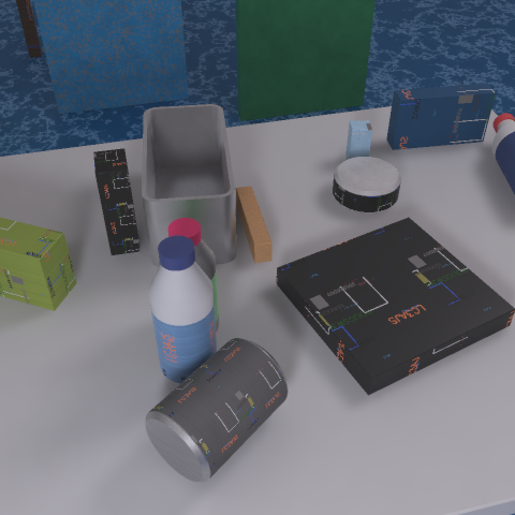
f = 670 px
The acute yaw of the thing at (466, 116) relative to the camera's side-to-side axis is 9 deg.
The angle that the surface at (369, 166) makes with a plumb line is 90 deg.
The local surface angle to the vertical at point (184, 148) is 0 deg.
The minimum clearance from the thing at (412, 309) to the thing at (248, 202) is 0.036 m.
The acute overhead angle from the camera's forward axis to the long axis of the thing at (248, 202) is 12 deg.
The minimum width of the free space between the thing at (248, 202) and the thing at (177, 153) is 0.007 m.
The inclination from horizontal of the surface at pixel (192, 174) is 0 deg.
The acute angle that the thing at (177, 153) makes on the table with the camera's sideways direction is 83 deg.
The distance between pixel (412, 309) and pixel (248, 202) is 0.246 m.
